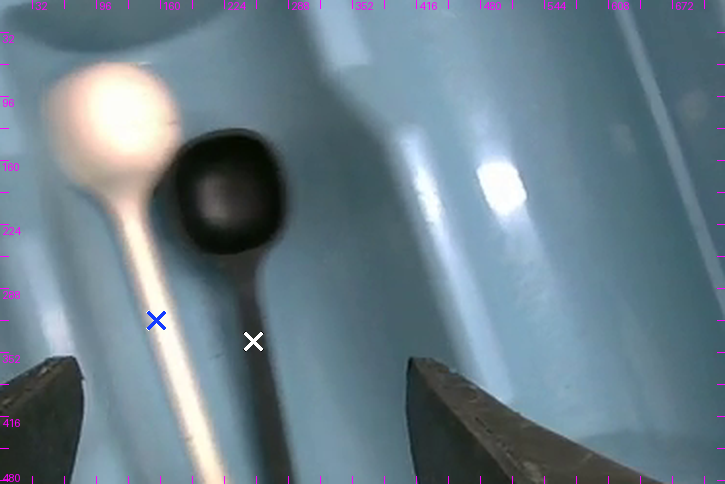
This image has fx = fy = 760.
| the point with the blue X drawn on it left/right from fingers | 3.3 centimeters to the left. |
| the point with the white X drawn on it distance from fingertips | 12.0 centimeters. |
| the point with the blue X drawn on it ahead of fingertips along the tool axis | 7.8 centimeters. |
